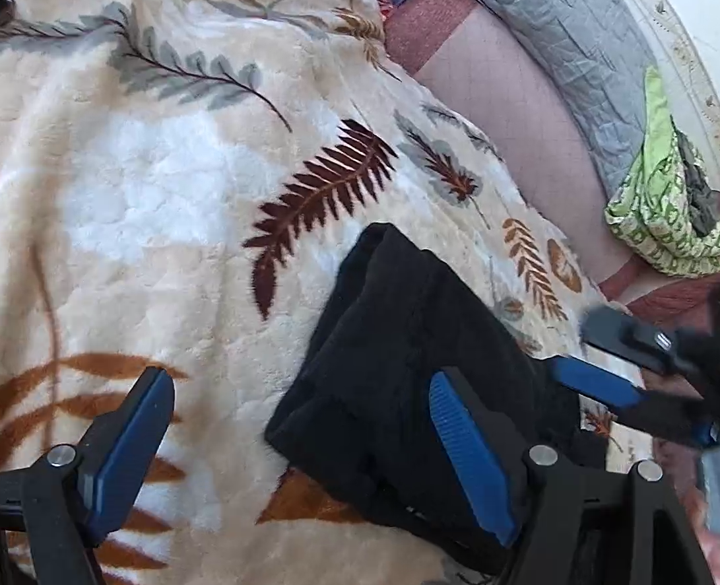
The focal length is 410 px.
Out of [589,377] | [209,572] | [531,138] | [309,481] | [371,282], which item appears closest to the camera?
[209,572]

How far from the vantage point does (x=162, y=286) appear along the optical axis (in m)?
0.14

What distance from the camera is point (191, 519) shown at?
0.12 metres

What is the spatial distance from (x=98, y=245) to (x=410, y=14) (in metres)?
0.64

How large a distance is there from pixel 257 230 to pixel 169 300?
2.55 inches

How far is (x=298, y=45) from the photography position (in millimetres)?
268

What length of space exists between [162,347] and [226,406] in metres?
0.03

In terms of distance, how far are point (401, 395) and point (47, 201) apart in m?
0.16

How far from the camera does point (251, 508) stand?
138mm

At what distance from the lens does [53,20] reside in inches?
5.75

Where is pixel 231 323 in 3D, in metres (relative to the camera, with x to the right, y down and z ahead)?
(-0.053, 0.013, 0.162)

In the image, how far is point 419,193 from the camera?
1.167 ft

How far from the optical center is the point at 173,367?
0.441ft

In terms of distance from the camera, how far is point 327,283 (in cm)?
21.9

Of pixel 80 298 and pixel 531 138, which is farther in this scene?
pixel 531 138

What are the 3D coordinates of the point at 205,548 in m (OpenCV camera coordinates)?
(-0.052, 0.096, 0.120)

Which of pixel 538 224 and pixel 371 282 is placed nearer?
pixel 371 282

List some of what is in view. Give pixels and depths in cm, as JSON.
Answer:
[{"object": "black pants", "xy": [396, 374], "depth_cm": 17.3}]
